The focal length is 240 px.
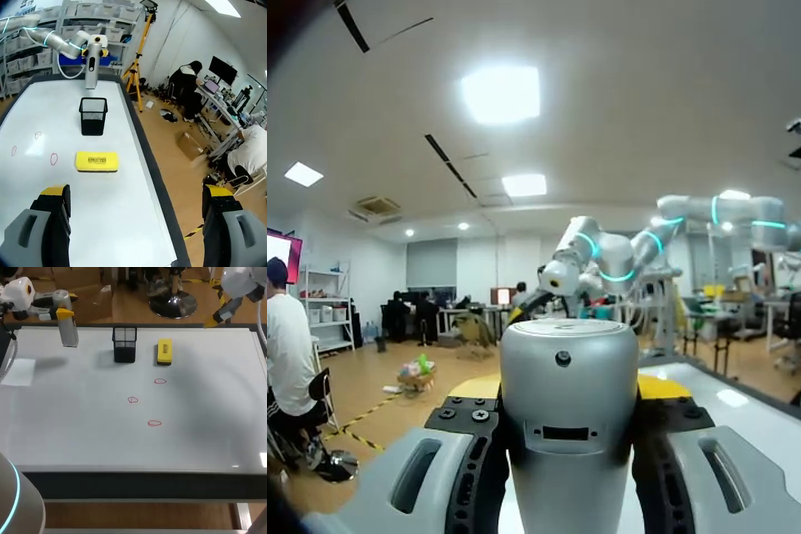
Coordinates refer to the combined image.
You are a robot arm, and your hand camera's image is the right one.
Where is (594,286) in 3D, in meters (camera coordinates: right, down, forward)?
(0.457, 0.148, 1.740)

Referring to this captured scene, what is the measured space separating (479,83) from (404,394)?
2.953m

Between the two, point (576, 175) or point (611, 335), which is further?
point (576, 175)

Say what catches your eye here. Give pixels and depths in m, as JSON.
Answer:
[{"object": "inspection probe", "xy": [570, 412], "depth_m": 0.066}]

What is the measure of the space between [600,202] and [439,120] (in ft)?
9.861

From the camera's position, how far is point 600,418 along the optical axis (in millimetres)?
64

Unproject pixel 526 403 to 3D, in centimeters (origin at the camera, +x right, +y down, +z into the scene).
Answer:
(-0.4, 4.6, 7.0)

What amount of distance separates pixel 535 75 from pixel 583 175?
1.865 meters

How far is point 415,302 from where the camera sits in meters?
5.026

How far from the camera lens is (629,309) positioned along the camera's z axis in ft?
14.984

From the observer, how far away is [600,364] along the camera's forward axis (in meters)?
0.068

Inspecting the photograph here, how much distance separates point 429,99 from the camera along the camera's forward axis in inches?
59.41

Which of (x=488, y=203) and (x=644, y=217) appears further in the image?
(x=644, y=217)

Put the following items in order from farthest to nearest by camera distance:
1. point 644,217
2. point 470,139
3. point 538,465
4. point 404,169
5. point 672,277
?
point 644,217, point 404,169, point 470,139, point 672,277, point 538,465

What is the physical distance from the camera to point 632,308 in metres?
4.496

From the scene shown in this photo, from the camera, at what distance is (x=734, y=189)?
2731mm

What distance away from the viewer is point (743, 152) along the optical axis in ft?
5.763

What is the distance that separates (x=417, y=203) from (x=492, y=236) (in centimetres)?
201.6
